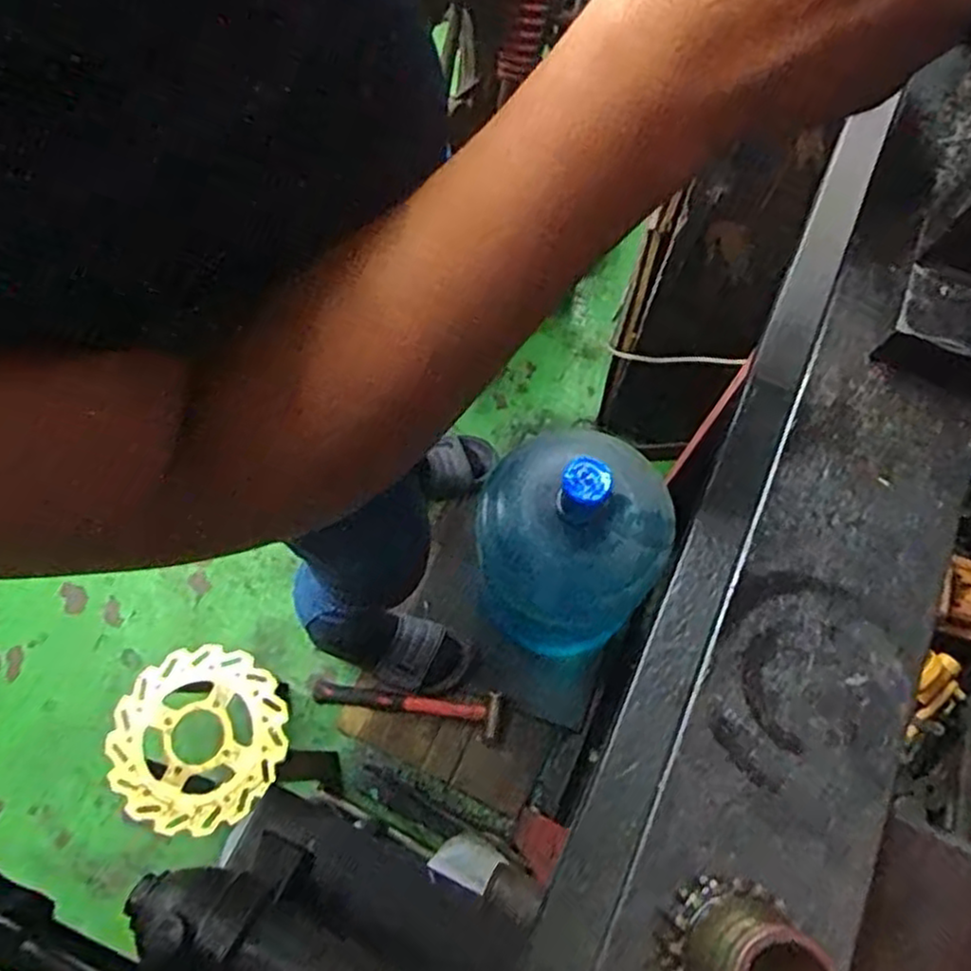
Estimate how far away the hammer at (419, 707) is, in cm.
120.6
